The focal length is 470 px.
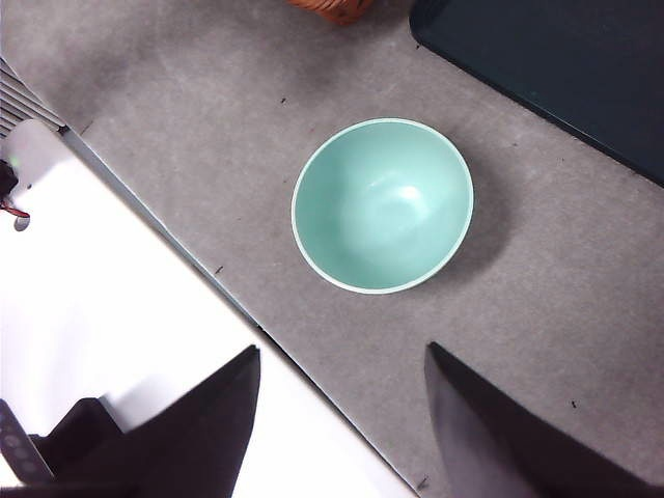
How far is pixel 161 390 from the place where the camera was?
0.371 m

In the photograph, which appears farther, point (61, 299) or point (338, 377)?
point (61, 299)

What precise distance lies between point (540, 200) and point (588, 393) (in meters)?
0.130

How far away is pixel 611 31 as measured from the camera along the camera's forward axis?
1.125 feet

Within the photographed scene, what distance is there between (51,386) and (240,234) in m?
0.208

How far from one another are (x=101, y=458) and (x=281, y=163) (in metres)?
0.342

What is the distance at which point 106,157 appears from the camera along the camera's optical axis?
0.456 meters

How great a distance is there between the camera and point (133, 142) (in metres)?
0.451

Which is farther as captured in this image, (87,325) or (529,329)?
(87,325)

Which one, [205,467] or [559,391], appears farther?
[559,391]

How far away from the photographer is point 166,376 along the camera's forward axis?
373mm

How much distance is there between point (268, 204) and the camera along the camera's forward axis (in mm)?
392

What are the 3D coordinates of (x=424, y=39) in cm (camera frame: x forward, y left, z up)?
(38.5, -6.9, 17.1)

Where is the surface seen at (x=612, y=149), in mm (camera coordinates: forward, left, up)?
(319, -184, 66)

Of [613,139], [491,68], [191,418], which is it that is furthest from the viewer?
[491,68]

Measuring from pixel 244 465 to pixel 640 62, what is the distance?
402 millimetres

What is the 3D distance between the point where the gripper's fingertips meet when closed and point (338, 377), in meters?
0.223

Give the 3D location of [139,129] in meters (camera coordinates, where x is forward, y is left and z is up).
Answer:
(0.453, 0.194, 0.115)

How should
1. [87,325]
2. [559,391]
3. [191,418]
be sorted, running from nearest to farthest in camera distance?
[191,418] < [559,391] < [87,325]

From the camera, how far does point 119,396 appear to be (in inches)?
14.97

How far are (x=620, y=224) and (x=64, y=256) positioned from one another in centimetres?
45.9

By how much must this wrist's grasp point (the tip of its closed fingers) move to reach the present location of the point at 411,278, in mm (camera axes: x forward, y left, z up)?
(182, -45, 9)

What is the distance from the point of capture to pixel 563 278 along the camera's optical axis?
0.311 m

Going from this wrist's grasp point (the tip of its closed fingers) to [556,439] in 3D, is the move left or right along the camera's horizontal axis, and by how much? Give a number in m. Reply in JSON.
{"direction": "right", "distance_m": 0.034}

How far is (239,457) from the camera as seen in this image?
4.15 inches

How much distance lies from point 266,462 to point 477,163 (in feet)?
0.874

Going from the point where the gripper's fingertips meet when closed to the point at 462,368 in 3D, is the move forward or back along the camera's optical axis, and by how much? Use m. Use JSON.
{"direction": "back", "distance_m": 0.018}
